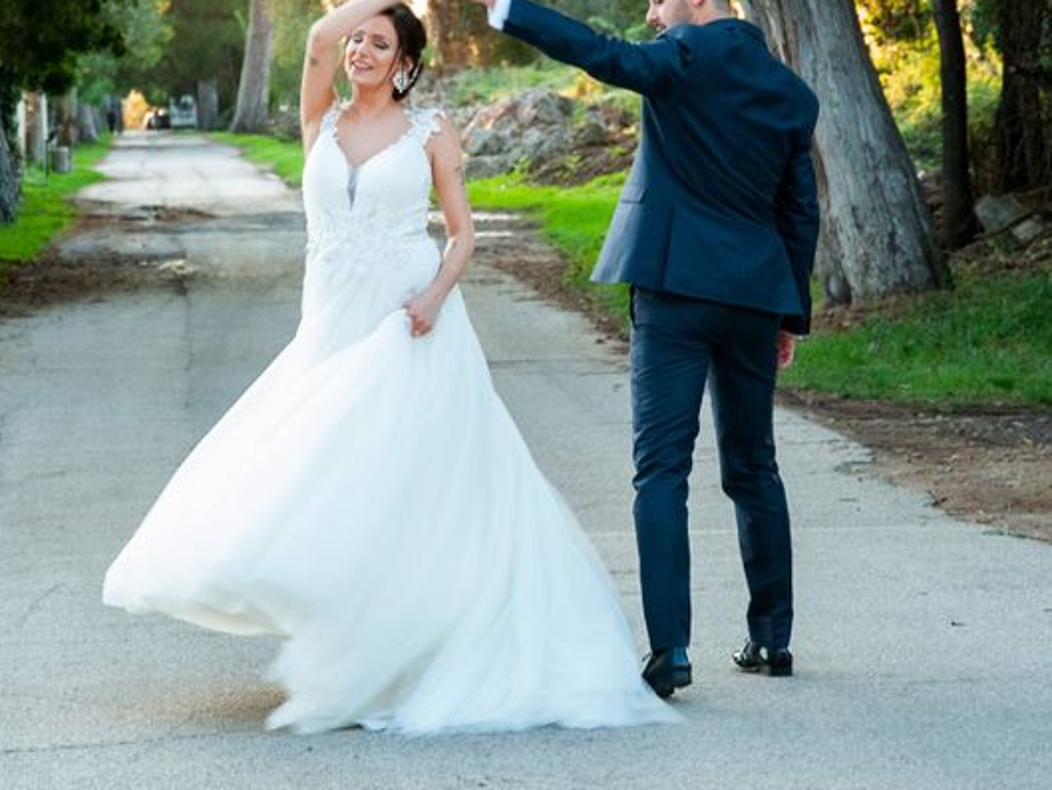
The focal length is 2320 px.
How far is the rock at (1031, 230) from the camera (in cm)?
2173.4
